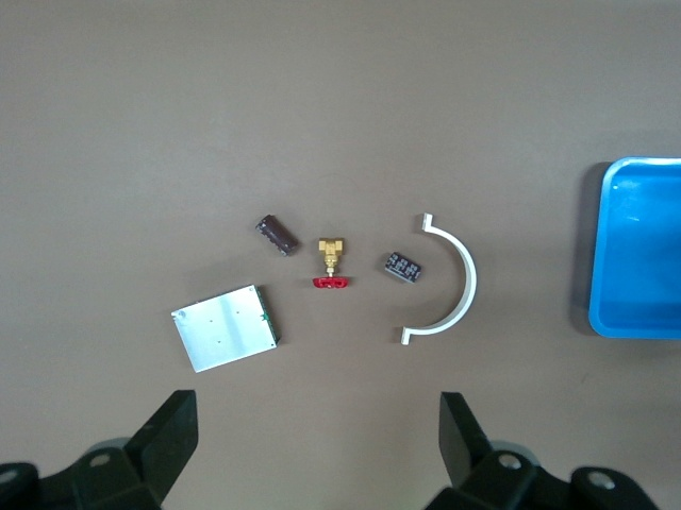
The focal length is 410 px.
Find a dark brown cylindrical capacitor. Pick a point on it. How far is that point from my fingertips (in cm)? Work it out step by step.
Where the fingertips would meet: at (317, 415), depth ~ 16.4 cm
Dark brown cylindrical capacitor: at (268, 227), depth ~ 59.6 cm
Ahead = object depth - fingertip depth = 59.6 - 16.4 = 43.2 cm
Right of the fingertips ~ -9.8 cm
Down from the fingertips ~ -10.8 cm
Total distance = sqrt(ahead**2 + right**2 + down**2) = sqrt(43.2**2 + (-9.8)**2 + (-10.8)**2) = 45.6 cm
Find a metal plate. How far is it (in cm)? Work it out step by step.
Position in the image: (226, 328)
Opposite edges: (184, 342), (267, 314)
Apparent size = sqrt((267 - 184)**2 + (342 - 314)**2) = 88 px
True size ~ 13.0 cm
Depth = focal length * true size / apparent size = 410 * 13.0 / 88 = 60.6 cm
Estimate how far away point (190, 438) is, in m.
0.146
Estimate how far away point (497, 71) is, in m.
0.591
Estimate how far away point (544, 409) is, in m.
0.655
